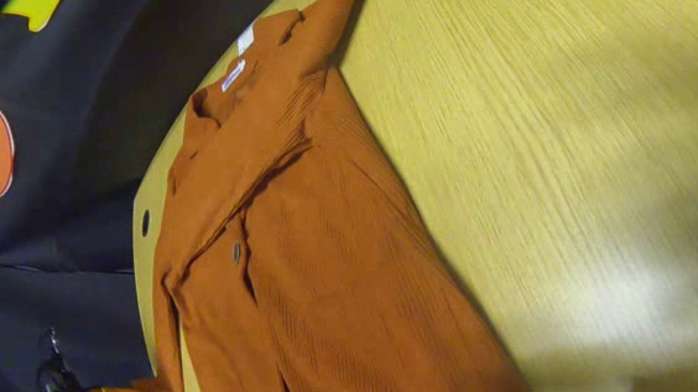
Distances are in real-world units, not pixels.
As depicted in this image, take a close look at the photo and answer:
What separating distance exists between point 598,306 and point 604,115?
0.380 ft

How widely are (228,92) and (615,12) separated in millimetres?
480

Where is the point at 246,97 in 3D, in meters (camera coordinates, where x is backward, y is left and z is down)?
(-0.468, 0.135, -0.136)

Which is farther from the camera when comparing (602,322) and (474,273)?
(474,273)

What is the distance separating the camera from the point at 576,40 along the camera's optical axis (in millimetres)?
197

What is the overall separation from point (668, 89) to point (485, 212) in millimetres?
130

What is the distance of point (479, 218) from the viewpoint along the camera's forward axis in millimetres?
217

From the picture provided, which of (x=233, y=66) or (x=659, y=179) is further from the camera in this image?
(x=233, y=66)

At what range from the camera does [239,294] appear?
378mm

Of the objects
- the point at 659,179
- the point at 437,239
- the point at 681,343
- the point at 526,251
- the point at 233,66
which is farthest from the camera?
the point at 233,66

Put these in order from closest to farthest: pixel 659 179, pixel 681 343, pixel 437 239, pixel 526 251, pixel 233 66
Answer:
pixel 681 343 → pixel 659 179 → pixel 526 251 → pixel 437 239 → pixel 233 66

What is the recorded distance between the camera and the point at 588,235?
6.58 inches

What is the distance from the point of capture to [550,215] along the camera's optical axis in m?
0.185

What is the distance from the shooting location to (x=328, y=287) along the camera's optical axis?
291 millimetres

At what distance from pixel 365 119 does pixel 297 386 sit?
24.9cm

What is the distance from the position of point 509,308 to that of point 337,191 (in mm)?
165

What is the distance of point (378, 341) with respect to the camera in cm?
24.6

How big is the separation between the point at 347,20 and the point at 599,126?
0.281 m

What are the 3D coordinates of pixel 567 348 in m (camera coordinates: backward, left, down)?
(-0.161, -0.105, 0.087)

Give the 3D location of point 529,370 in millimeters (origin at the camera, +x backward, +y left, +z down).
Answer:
(-174, -89, 106)

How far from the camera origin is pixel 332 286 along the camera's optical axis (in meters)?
0.288

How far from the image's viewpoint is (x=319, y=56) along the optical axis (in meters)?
0.354

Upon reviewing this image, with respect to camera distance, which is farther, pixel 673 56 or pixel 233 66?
pixel 233 66
